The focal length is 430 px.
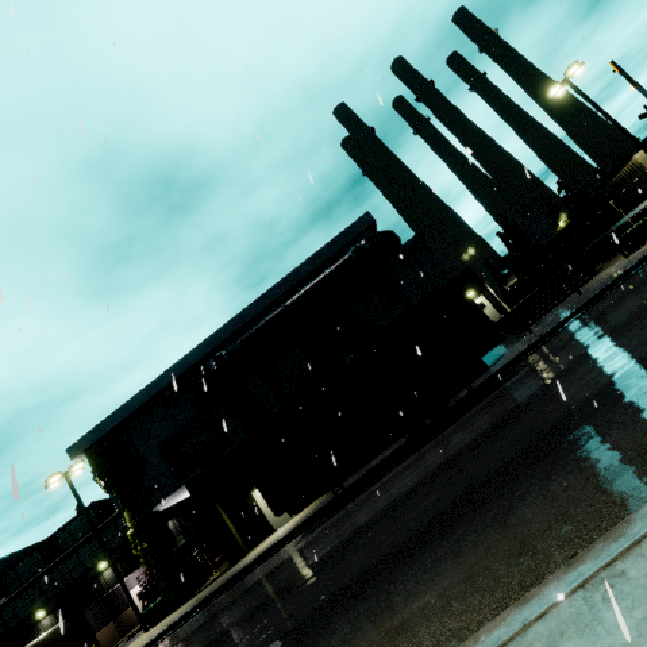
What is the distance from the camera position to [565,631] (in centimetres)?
291

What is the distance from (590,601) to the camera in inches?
117

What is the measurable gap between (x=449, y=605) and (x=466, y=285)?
34.8m

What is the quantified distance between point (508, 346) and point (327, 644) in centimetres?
2081

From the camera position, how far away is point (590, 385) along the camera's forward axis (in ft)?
27.2

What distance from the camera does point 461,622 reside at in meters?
4.40

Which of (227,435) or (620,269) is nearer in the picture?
(620,269)

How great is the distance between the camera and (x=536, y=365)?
14.6m

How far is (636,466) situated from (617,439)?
0.95 metres

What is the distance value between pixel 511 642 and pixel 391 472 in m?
13.4

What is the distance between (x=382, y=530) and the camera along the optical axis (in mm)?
9614

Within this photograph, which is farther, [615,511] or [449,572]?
[449,572]

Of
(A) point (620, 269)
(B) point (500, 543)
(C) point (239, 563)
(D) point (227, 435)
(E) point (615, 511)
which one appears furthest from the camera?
(D) point (227, 435)

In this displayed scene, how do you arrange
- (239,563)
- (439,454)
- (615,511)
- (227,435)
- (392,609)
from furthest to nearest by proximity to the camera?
(227,435) > (239,563) > (439,454) > (392,609) > (615,511)

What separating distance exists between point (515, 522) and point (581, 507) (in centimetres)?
101

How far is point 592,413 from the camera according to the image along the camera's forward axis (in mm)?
6926

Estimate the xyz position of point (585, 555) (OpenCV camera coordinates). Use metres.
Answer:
(2.03, 1.79, 3.40)

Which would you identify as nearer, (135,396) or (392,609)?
(392,609)

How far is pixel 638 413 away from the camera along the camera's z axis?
5741mm

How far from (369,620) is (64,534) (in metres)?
42.4

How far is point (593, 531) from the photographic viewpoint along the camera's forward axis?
4.16 metres

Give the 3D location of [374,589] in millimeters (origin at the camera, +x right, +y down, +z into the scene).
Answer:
(797, 4091, 6822)

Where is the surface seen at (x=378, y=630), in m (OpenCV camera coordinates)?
(0.69, 3.80, 5.51)
